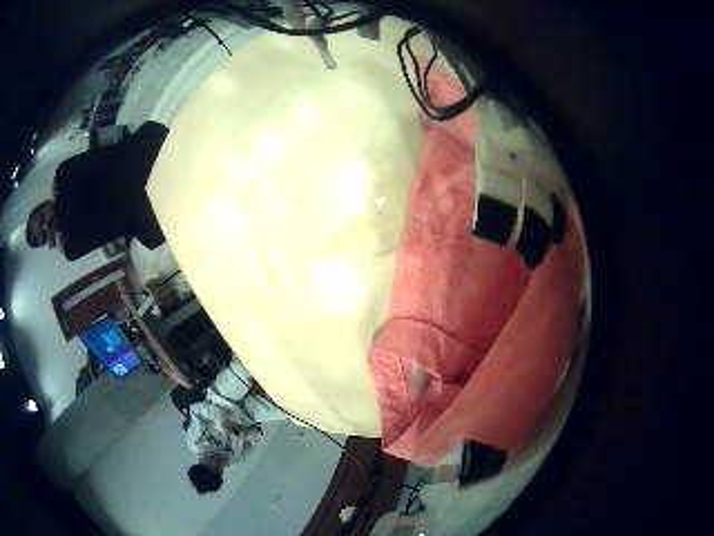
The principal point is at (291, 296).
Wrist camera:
What is the Euclidean distance between pixel <286, 213> and pixel <375, 429>? Answer in millimeters. Digits only.
451
Along the viewing direction, how far away is pixel <157, 380>? Answer in millimeters. Digits only.
1702
I'd like to know the distance between pixel <259, 307> and pixel <396, 298>. Answer in millimeters. Digits only.
185
Hey, which is nearer the camera, pixel <375, 429> or pixel <286, 213>?
pixel <286, 213>
Can you tell me which is farther away, pixel <259, 307> or pixel <396, 298>?
pixel <259, 307>
What is the Euclidean distance between pixel <157, 380> and pixel <168, 208>? Answer in millimeters. Digits only.
2500
